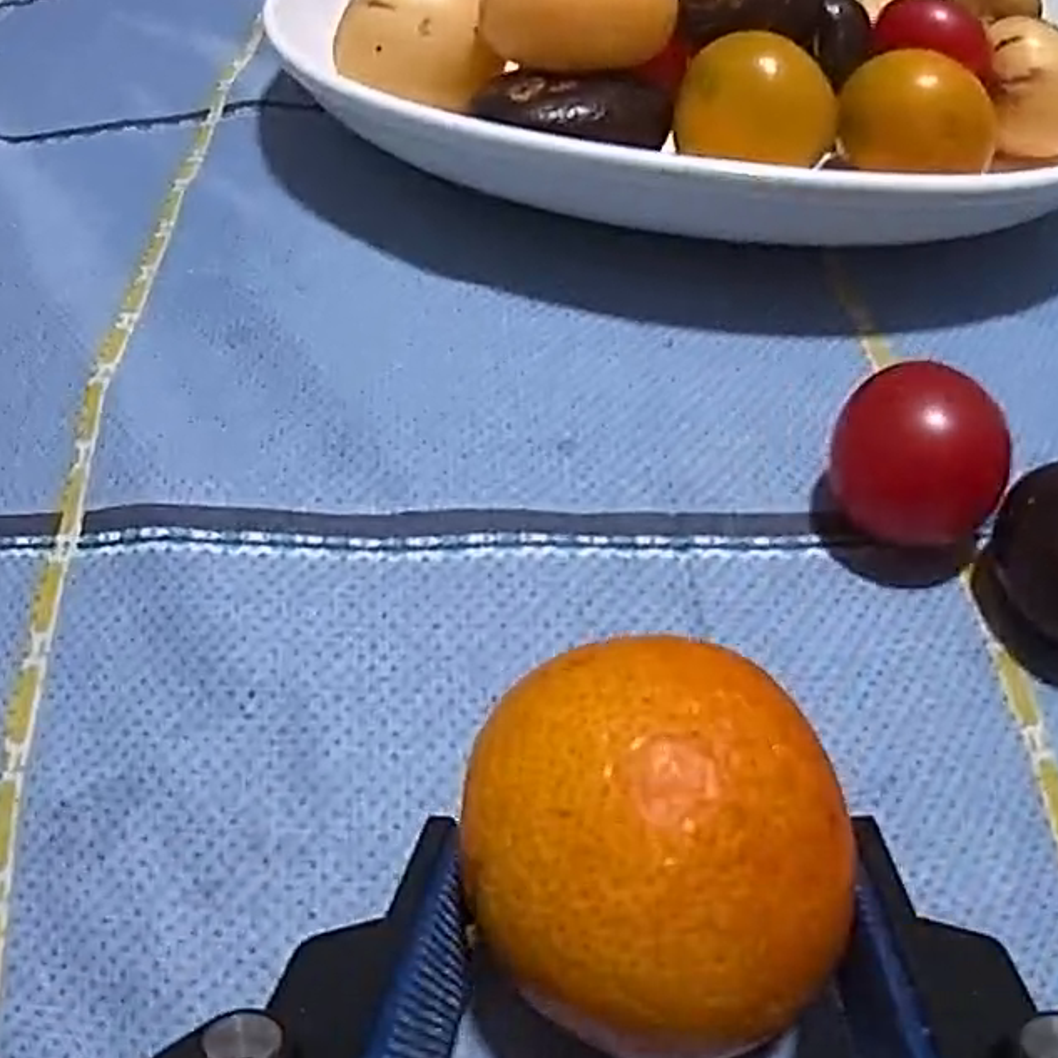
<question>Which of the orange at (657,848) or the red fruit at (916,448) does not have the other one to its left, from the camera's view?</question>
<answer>the orange</answer>
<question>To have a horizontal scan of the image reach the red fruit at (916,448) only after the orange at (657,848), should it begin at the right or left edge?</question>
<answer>left</answer>
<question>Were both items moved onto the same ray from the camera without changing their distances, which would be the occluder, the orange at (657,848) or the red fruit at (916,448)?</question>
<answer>the orange</answer>
